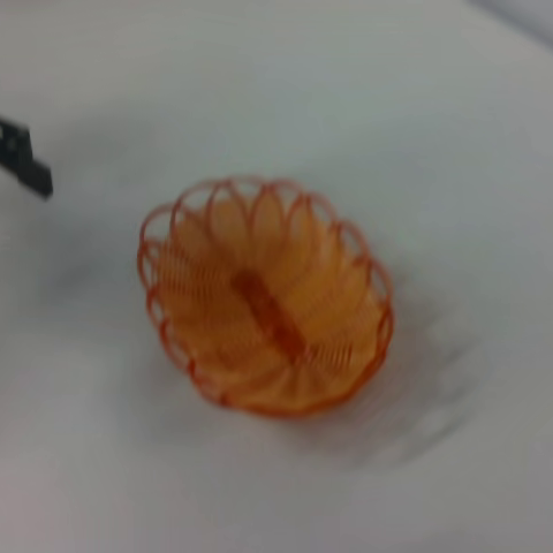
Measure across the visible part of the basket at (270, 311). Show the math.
Actual size ~ 13.8 cm
Opposite edges: (165, 346), (366, 245)
Size in pixels = sqrt((366 - 165)**2 + (346 - 245)**2) = 225 px
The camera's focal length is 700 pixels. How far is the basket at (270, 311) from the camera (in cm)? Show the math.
Depth = focal length * actual size / size in pixels = 700 * 13.8 / 225 = 42.9 cm
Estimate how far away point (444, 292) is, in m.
0.405
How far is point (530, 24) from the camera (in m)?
0.526
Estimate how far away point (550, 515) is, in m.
0.324
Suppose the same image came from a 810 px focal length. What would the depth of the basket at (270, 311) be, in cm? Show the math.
Depth = focal length * actual size / size in pixels = 810 * 13.8 / 225 = 49.7 cm
